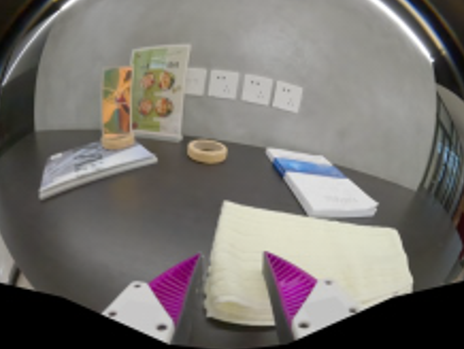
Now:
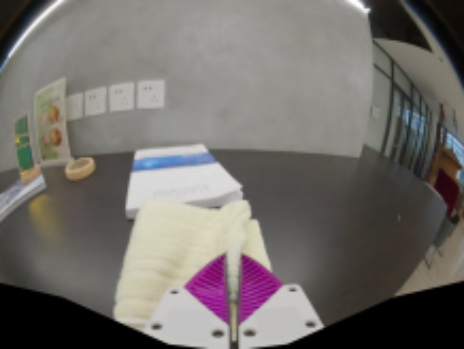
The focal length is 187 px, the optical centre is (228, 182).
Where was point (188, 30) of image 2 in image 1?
[325, 48]
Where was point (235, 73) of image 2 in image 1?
[356, 100]
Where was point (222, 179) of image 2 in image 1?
[360, 195]
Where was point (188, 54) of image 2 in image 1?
[324, 70]
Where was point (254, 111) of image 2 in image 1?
[362, 137]
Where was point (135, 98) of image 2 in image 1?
[271, 96]
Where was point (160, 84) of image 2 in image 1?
[298, 90]
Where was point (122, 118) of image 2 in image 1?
[253, 110]
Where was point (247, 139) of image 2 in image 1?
[353, 159]
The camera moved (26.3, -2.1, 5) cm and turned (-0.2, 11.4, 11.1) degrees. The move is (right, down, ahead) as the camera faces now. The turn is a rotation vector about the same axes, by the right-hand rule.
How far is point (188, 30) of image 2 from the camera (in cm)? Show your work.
Same point in image 1: (325, 48)
Lens distortion: too large to triangulate
Depth ≈ 41.8 cm
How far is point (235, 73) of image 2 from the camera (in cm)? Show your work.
Same point in image 1: (356, 100)
Lens distortion: too large to triangulate
Depth ≈ 51.8 cm
